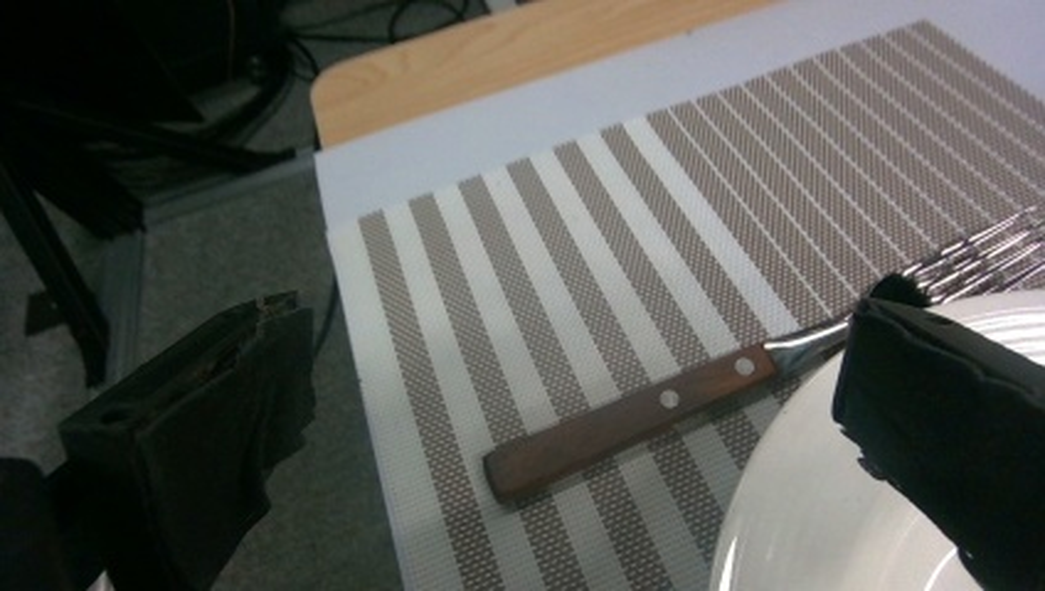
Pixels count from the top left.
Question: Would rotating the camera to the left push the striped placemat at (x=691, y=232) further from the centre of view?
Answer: yes

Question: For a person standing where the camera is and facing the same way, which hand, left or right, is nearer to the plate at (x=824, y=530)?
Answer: right

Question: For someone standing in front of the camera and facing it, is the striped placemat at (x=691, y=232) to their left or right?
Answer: left

